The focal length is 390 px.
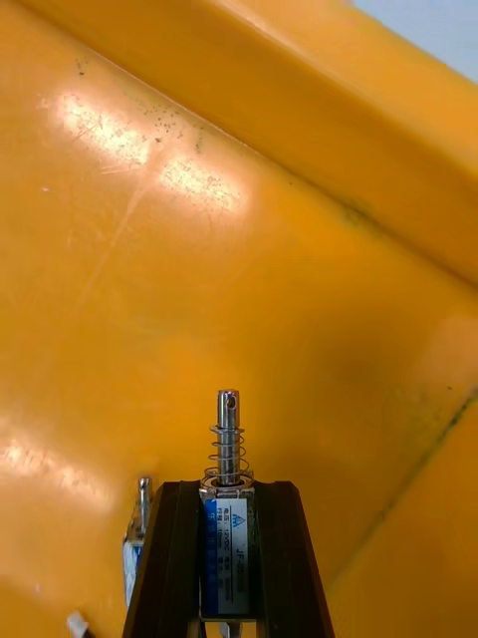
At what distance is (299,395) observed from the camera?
0.159 m

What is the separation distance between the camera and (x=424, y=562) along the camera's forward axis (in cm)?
16.3

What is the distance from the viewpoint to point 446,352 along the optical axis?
0.155 meters

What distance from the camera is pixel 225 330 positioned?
0.158 meters

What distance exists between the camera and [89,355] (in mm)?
161

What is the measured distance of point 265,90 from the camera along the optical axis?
0.103 meters

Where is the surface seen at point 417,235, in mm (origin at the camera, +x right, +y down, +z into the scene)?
(67, -26, 138)

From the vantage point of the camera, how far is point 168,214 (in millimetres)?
154

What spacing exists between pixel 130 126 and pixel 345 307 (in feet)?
0.360

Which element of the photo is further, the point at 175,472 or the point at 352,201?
the point at 175,472

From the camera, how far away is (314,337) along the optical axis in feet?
0.514

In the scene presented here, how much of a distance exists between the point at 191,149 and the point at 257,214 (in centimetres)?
3.6

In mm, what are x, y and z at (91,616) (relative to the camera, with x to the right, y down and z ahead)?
(-62, 138, 173)

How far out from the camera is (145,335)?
0.160m

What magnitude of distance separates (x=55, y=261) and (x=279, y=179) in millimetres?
95

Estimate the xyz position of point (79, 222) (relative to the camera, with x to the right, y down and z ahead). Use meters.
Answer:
(-0.060, -0.035, 0.156)

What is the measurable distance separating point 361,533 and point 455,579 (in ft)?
0.141

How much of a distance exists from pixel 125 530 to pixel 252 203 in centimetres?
14.8

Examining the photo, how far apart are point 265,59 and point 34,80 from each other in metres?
0.108
